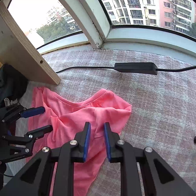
**Question:** How far back from the lens is the checked blanket near column 164, row 105?
[A] 4.0 cm
[B] 11.6 cm
[C] 2.3 cm
[D] 6.8 cm
**Answer:** B

**Question:** How far would I have to move to get from the checked blanket near column 164, row 105 to the spot at pixel column 83, row 96 in a straight line?
[A] 8.7 cm
[B] 14.6 cm
**Answer:** B

**Question:** Taking the spot at pixel column 145, row 161 as the reference, how far behind it is the spot at pixel column 171, row 126 in depth?
[A] 12.4 cm
[B] 4.7 cm
[C] 20.2 cm
[D] 7.6 cm
**Answer:** B

**Question:** Is the spot at pixel column 140, row 99 more remote from the camera than the spot at pixel column 28, row 62?
[A] Yes
[B] No
**Answer:** B

**Question:** How far is the spot at pixel column 83, row 96 from me, looking through this camera?
[A] 5.5 cm
[B] 12.0 cm
[C] 8.1 cm
[D] 17.8 cm
**Answer:** D

